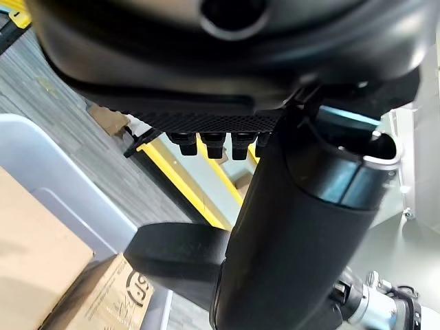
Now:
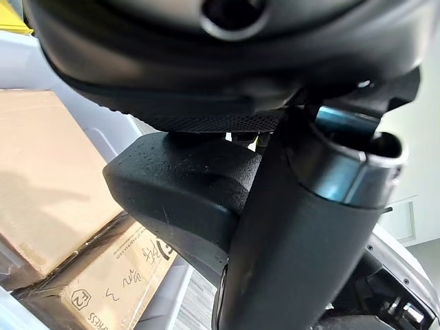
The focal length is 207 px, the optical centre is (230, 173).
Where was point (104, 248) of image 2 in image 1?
[73, 312]
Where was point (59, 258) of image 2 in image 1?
out of view
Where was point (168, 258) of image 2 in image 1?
[141, 305]
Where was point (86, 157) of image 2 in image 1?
[39, 221]
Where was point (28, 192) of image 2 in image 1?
out of view
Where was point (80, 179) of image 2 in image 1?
[35, 245]
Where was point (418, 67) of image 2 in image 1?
on the gripper
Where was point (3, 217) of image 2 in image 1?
out of view
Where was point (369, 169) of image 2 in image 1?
on the gripper
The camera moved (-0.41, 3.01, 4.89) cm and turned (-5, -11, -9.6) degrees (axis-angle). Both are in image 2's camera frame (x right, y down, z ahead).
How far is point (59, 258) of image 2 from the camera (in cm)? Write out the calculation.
Match in image 1: out of view, so can't triangulate
Estimated depth ~ 32.6 cm
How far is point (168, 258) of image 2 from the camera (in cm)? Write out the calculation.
Match in image 1: (141, 305)
Lens distortion: small
With the camera's turn undone = (141, 305) rotated by (5, 11, 9.6) degrees = (171, 262)
Parallax in y = 262 - 258 = 4 px, too small to triangulate
Estimated depth ~ 47.3 cm
